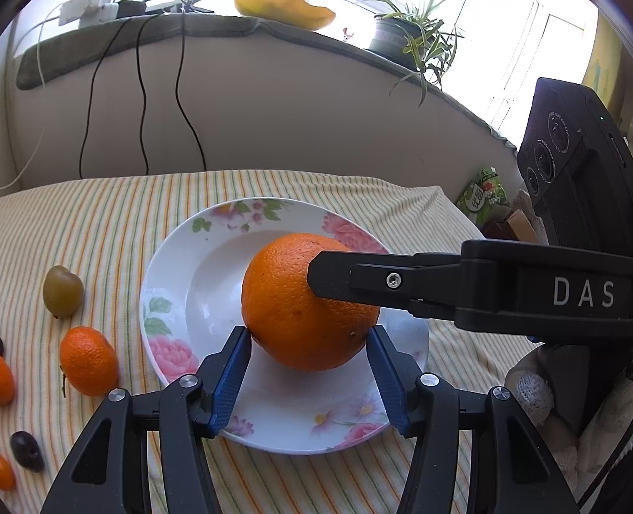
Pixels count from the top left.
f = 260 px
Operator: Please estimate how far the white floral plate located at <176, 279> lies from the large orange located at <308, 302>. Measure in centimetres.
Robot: 8.5
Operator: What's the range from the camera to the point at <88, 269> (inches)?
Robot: 5.2
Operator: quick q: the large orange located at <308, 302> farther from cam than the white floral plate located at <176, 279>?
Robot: no
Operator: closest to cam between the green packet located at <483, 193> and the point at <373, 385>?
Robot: point at <373, 385>
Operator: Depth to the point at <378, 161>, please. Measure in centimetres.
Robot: 53.3
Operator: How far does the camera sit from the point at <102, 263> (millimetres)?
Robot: 141
